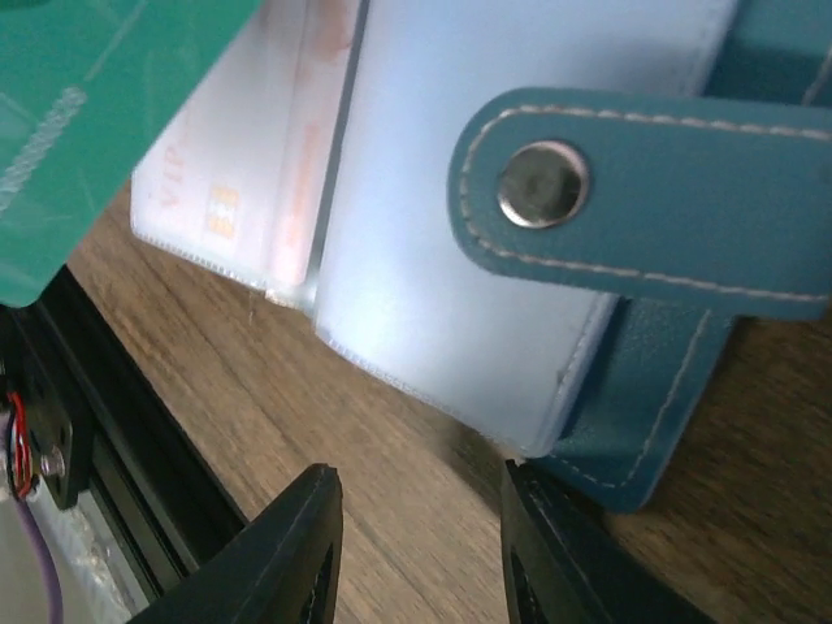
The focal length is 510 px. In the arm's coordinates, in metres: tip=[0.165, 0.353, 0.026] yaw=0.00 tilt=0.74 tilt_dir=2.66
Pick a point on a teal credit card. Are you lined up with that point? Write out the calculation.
Teal credit card: pixel (96, 72)
Where the gripper would land if lowered vertically: (463, 470)
Error right in the image: about -0.031 m
Error up in the image: about 0.073 m
Image right, in the arm's axes = (cos(yaw), sin(yaw)) = (cos(0.00), sin(0.00)) = (1.000, 0.000)
Image up, in the arm's axes = (-sin(yaw), cos(yaw)) = (0.000, 1.000)
Move = error right * image right + error up * image up = -0.031 * (1.000, 0.000) + 0.073 * (0.000, 1.000) = (-0.031, 0.073) m
Target = tip + move = (0.165, 0.353) + (-0.031, 0.073) = (0.134, 0.426) m
Length of the move = sqrt((-0.031)^2 + 0.073^2) = 0.079 m
Lined up (within 0.02 m)? 0.079 >= 0.02, so no
